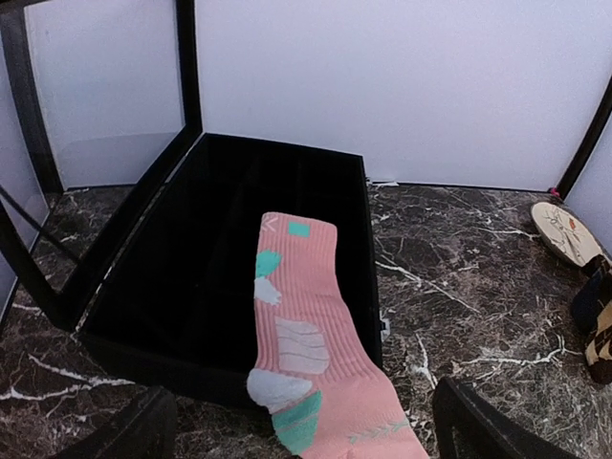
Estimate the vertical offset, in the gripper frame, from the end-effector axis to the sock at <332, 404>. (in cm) down 10.6
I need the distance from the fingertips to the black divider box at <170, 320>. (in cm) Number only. 24.2
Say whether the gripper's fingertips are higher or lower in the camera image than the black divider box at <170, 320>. lower
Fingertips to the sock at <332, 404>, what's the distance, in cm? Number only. 13.2
